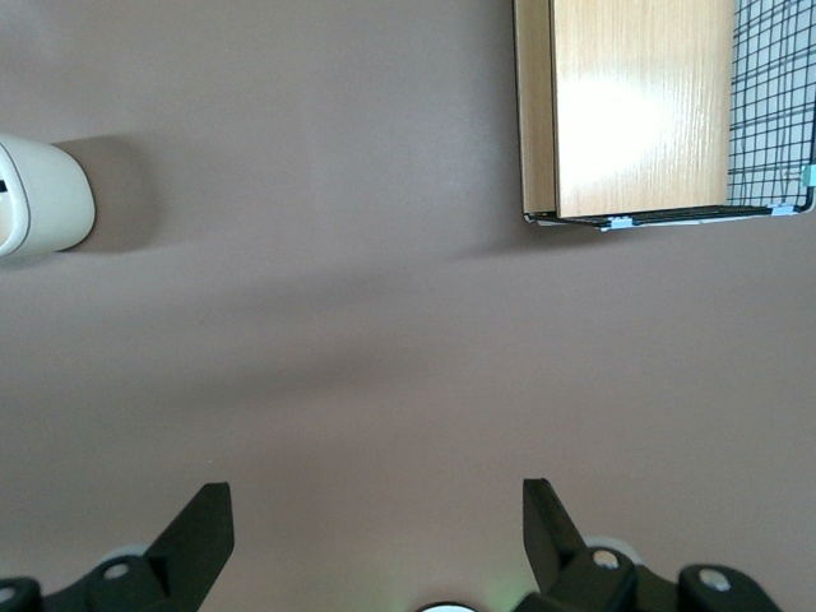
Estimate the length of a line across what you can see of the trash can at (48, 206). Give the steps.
Physical span ≈ 12.1 cm
Opposite edges: (48, 144), (48, 253)
Span in pixels = 253 − 144 = 109 px
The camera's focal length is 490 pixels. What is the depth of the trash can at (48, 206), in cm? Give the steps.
Distance from the camera = focal length × physical span ÷ span in pixels = 490 × 12.1 ÷ 109 = 54.4 cm
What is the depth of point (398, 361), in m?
0.643
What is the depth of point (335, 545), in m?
0.697
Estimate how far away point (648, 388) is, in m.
0.652
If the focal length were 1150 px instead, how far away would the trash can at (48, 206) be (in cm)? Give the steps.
Distance from the camera = focal length × physical span ÷ span in pixels = 1150 × 12.1 ÷ 109 = 127.7 cm
